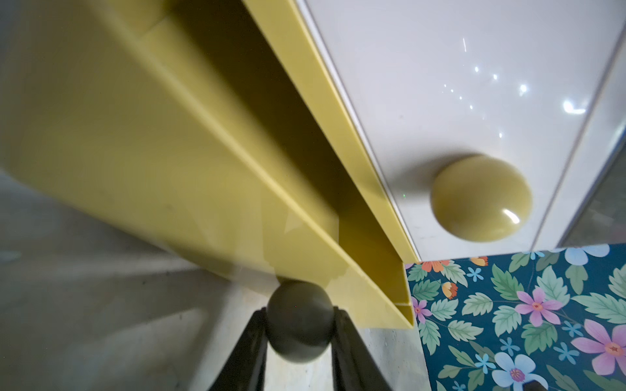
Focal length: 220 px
1. If you cut out the yellow knob seen at [481, 197] and the grey ball knob seen at [301, 311] and pasted them in a row keeping their left-to-right order, which would be leftmost, the yellow knob seen at [481, 197] or the grey ball knob seen at [301, 311]?
the grey ball knob
2. If the yellow knob seen at [481, 197] and the grey ball knob seen at [301, 311] were both pushed leftward across the camera's view, which of the yellow knob seen at [481, 197] or the grey ball knob seen at [301, 311] would be in the lead?
the grey ball knob
